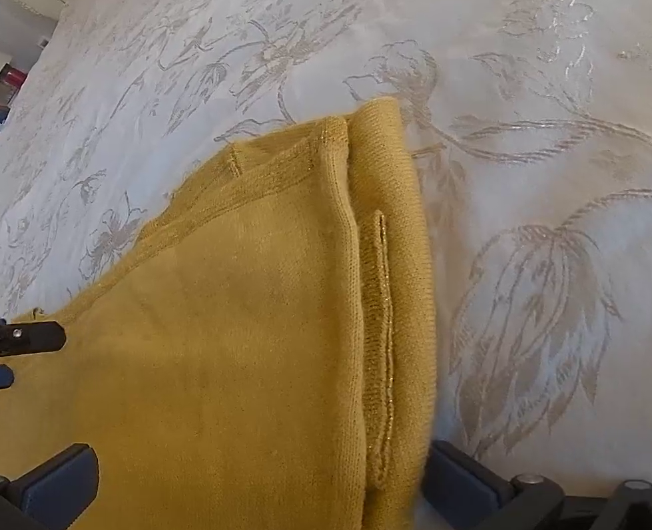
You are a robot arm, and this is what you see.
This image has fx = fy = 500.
lens-to-bedspread at (x=589, y=164) distance: 117 mm
lens-to-point at (x=201, y=355) distance: 178 mm
lens-to-point at (x=6, y=95) distance: 1575 mm
lens-to-point at (x=254, y=529) distance: 134 mm
lens-to-point at (x=79, y=158) distance: 447 mm
lens-to-point at (x=491, y=162) distance: 140 mm
farther target (the point at (x=252, y=100), the point at (x=39, y=238)): the point at (x=39, y=238)
